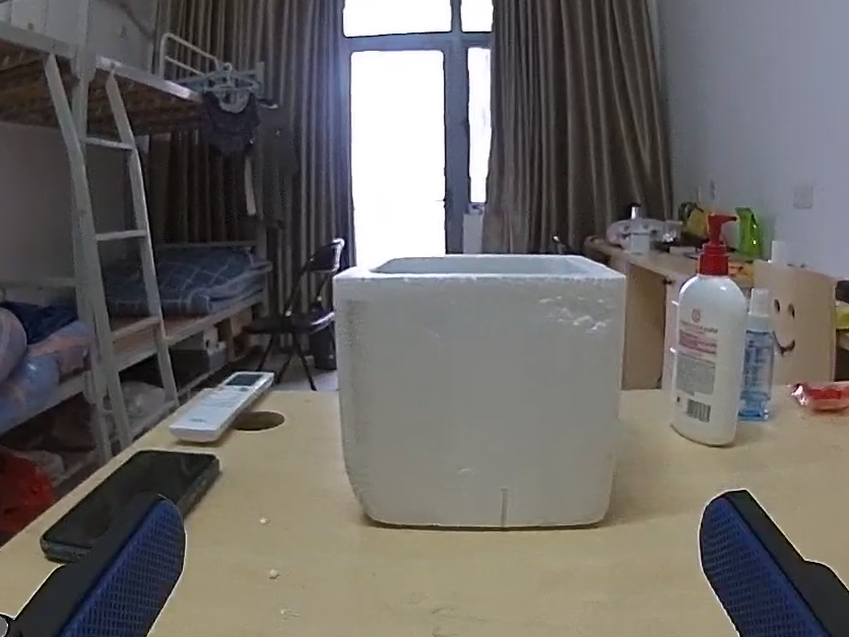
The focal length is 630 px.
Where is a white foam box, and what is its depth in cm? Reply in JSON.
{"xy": [482, 389], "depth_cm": 36.5}
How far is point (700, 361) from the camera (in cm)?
50.1
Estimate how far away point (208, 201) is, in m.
3.778
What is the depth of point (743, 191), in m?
2.550
